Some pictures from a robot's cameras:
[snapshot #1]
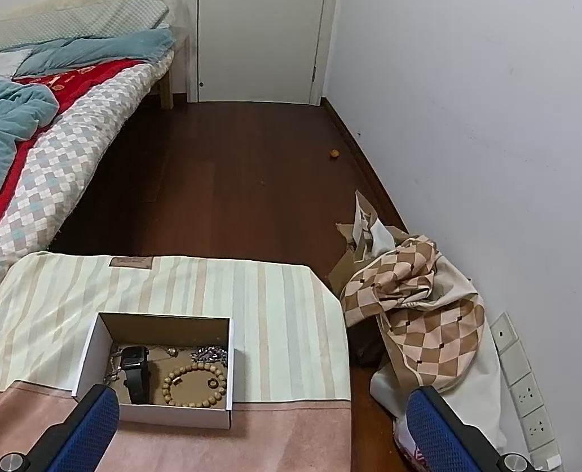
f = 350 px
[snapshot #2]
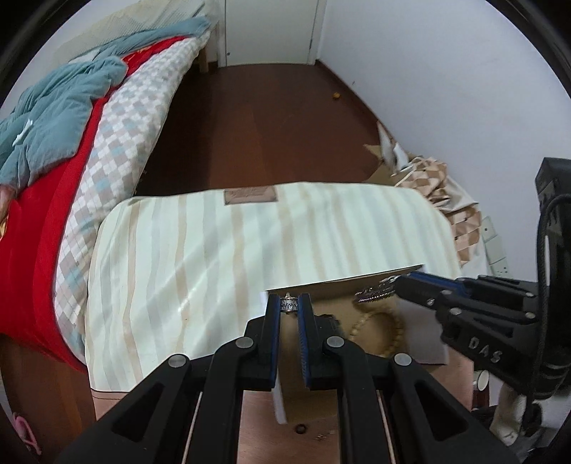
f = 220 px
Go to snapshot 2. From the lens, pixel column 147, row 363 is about 18.9 centimeters away.
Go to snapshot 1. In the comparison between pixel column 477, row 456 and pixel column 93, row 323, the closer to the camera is pixel column 477, row 456.
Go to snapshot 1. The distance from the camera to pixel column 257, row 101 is 235.9 centimeters.
